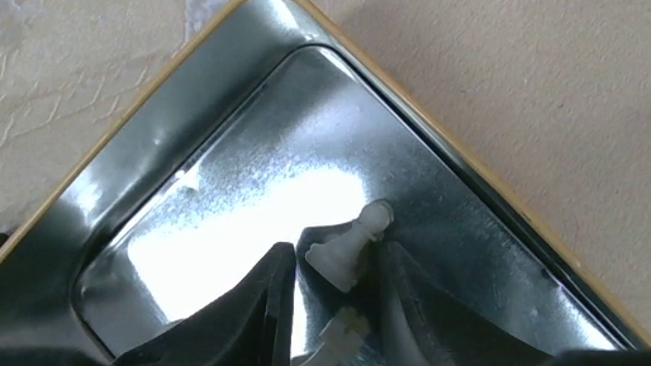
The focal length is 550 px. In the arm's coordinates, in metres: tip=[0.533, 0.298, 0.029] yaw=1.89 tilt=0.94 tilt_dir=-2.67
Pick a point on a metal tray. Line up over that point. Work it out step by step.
Metal tray: at (274, 134)
Where the gripper would land: (336, 253)
Error right in the image: about -0.019 m
Error up in the image: about 0.034 m
Image right, in the arm's axes = (cos(yaw), sin(yaw)) = (cos(1.89), sin(1.89)) = (-0.314, 0.949)
Image up, in the arm's axes = (-sin(yaw), cos(yaw)) = (-0.949, -0.314)
Move = error right * image right + error up * image up = -0.019 * (-0.314, 0.949) + 0.034 * (-0.949, -0.314) = (-0.026, -0.029) m
Target = tip + move = (0.533, 0.298) + (-0.026, -0.029) = (0.507, 0.269) m
Distance to move = sqrt((-0.026)^2 + (-0.029)^2) = 0.039 m
Lined up already (within 0.02 m)? 0.039 >= 0.02, so no
